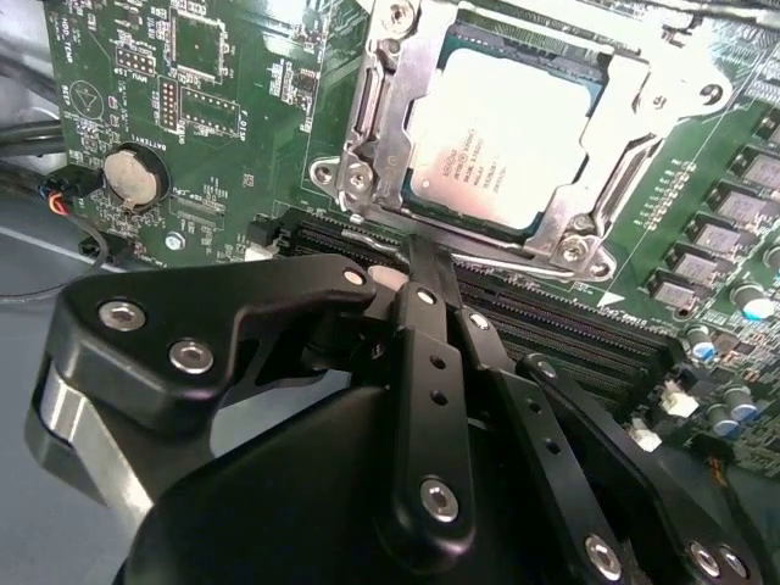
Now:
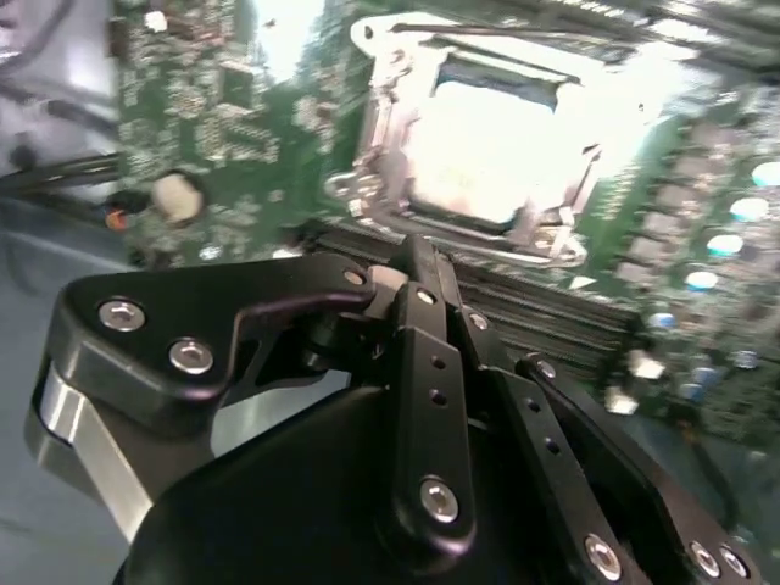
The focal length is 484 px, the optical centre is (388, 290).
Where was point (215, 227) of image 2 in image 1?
[177, 213]
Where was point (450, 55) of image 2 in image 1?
[463, 13]
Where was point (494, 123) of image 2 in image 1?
[518, 106]
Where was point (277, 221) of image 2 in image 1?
[250, 210]
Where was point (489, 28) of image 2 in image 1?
out of view
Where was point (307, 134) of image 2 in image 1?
[284, 108]
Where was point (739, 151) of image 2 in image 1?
out of view
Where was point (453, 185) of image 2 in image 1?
[462, 181]
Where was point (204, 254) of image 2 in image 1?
[166, 244]
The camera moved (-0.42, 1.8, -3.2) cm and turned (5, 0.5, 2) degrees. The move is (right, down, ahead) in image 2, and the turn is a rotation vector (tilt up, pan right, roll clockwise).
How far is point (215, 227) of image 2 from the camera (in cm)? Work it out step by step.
Match in image 1: (177, 213)
Lens distortion: small
Corrected for the turn = (177, 213) rotated by (-5, -0.5, -2) degrees = (172, 263)
Disparity in x = 172 - 215 = -43 px
Pixels from centre = 172 - 388 = -216 px
Depth = (focal length * move right - pixels from centre * move ahead) / disparity = (484 * (-0.42) - (-216) * (-3.2)) / (-43) = (-203.28 - 691.2) / (-43) = -894.48 / (-43) = 20.8 cm
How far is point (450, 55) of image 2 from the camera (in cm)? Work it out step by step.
Match in image 1: (463, 13)
Lens distortion: small
Corrected for the turn = (463, 13) rotated by (-5, -0.5, -2) degrees = (447, 65)
Disparity in y = 65 - 55 = 10 px
Pixels from centre = 65 - 290 = -225 px
Depth = (focal length * move down - pixels from centre * move ahead) / disparity = (484 * 1.8 - (-225) * (-3.2)) / 10 = (871.2 - 720) / 10 = 151.2 / 10 = 15.1 cm
